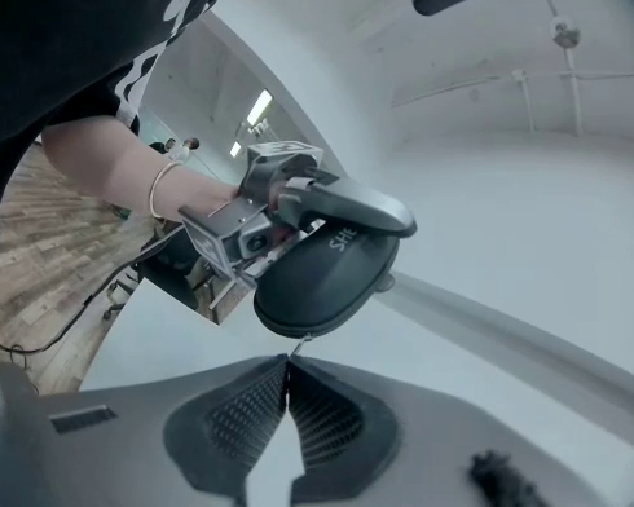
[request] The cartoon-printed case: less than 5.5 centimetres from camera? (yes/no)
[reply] not found
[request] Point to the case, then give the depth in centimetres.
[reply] (329, 277), 12 centimetres
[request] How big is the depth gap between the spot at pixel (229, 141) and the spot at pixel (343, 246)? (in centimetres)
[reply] 443 centimetres
